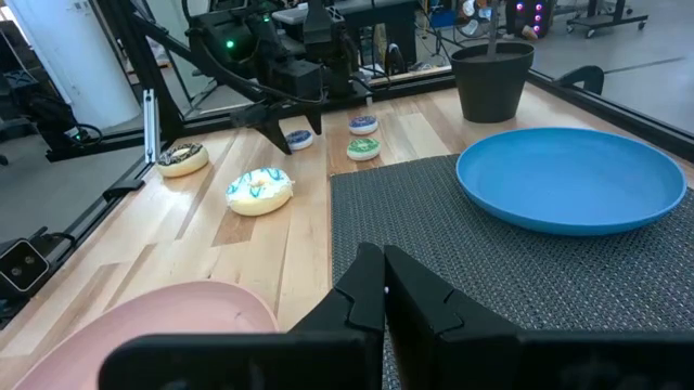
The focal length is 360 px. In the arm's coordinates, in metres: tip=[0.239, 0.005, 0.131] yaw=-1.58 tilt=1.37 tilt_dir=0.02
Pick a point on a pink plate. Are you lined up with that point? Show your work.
Pink plate: pixel (196, 307)
Spot straight below the gripper: below the image
Gap right in the image ≈ -0.159 m
Gap up in the image ≈ 0.125 m
Image right, in the arm's axes = (cos(yaw), sin(yaw)) = (cos(-1.58), sin(-1.58)) = (-0.009, -1.000)
Image up, in the arm's axes = (-sin(yaw), cos(yaw)) = (1.000, -0.009)
Move = gap right × image right + gap up × image up = -0.159 × (-0.009, -1.000) + 0.125 × (1.000, -0.009) = (0.126, 0.158) m
New position = tip + move = (0.239, 0.005) + (0.126, 0.158) = (0.365, 0.163) m
Distance to move = √(0.126² + 0.158²) = 0.202 m
Lined up (within 0.02 m)? 0.202 ≥ 0.02, so no
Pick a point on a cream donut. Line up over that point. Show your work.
Cream donut: pixel (258, 191)
Spot straight below the gripper: below the image
Gap right in the image ≈ -0.135 m
Gap up in the image ≈ 0.285 m
Image right, in the arm's axes = (cos(yaw), sin(yaw)) = (cos(-1.58), sin(-1.58)) = (-0.009, -1.000)
Image up, in the arm's axes = (-sin(yaw), cos(yaw)) = (1.000, -0.009)
Move = gap right × image right + gap up × image up = -0.135 × (-0.009, -1.000) + 0.285 × (1.000, -0.009) = (0.286, 0.132) m
New position = tip + move = (0.239, 0.005) + (0.286, 0.132) = (0.525, 0.137) m
Distance to move = √(0.286² + 0.132²) = 0.315 m
Lined up already (within 0.02 m)? 0.315 ≥ 0.02, so no
